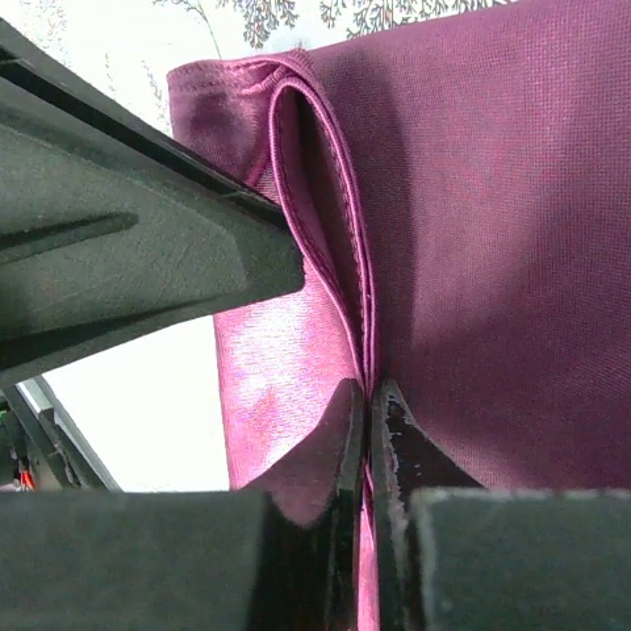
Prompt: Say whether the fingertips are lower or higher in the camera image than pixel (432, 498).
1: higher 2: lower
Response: 1

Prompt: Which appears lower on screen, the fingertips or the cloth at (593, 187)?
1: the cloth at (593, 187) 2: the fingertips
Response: 2

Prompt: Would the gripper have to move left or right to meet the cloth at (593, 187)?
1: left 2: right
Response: 2

